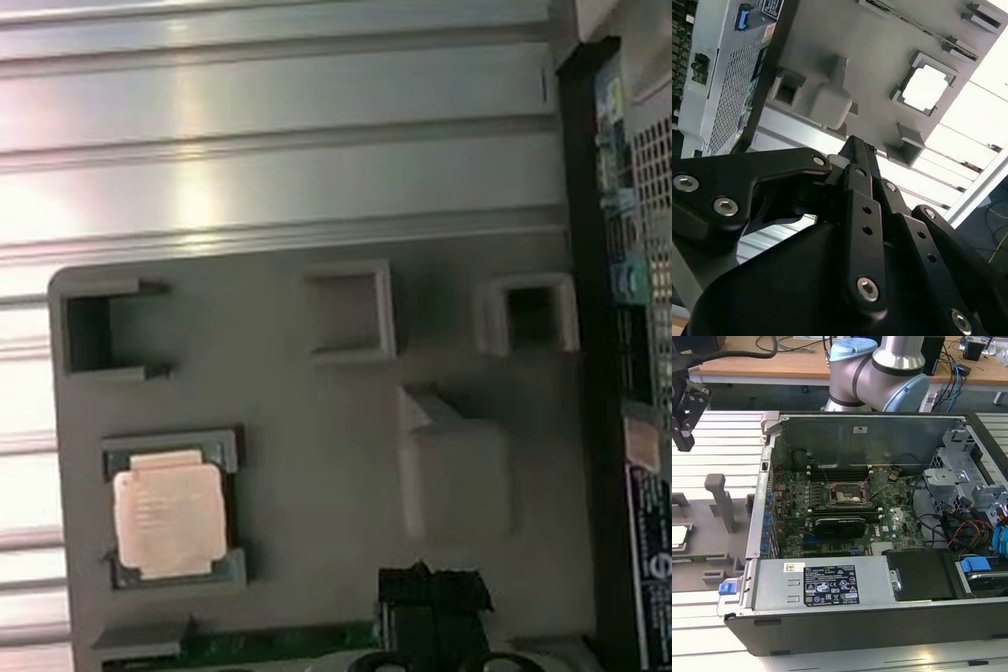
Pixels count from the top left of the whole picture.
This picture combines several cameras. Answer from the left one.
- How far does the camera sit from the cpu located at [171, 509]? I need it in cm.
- 35.8 centimeters
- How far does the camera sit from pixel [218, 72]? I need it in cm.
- 37.2 centimeters
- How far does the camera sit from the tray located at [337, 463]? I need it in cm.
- 37.0 centimeters
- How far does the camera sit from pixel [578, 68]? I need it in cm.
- 34.2 centimeters
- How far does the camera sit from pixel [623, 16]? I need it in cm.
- 28.7 centimeters
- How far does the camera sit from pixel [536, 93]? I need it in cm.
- 36.9 centimeters
